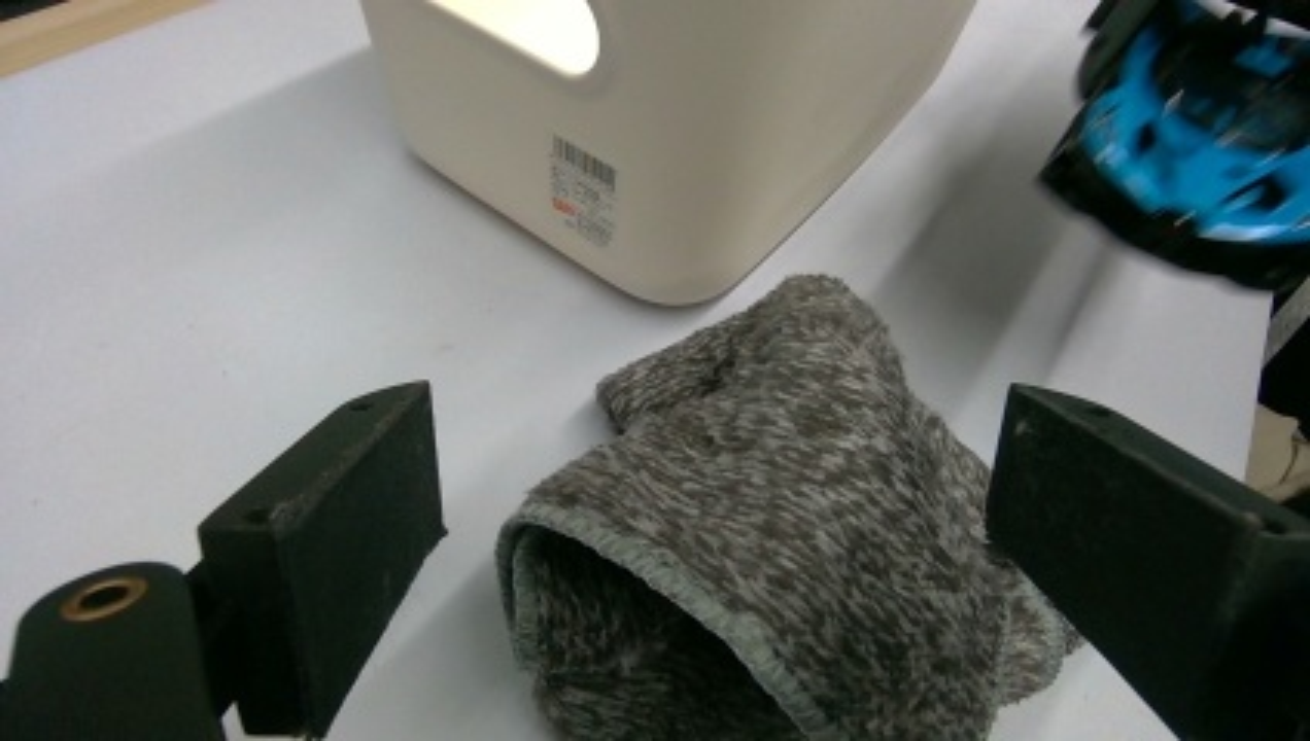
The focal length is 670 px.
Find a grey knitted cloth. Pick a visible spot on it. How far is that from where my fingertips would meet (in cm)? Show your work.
Where the fingertips would meet: pixel (712, 415), depth ~ 11.4 cm
Grey knitted cloth: pixel (761, 591), depth ~ 11.2 cm
Ahead = object depth - fingertip depth = 11.2 - 11.4 = -0.2 cm
Right of the fingertips ~ 0.8 cm
Down from the fingertips ~ 3.0 cm
Straight-line distance = sqrt(ahead**2 + right**2 + down**2) = sqrt((-0.2)**2 + 0.8**2 + 3.0**2) = 3.1 cm
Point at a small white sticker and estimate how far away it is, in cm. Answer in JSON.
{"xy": [585, 177], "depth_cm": 21.4}
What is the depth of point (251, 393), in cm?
21.9
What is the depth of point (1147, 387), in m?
0.259
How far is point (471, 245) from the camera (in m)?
0.266
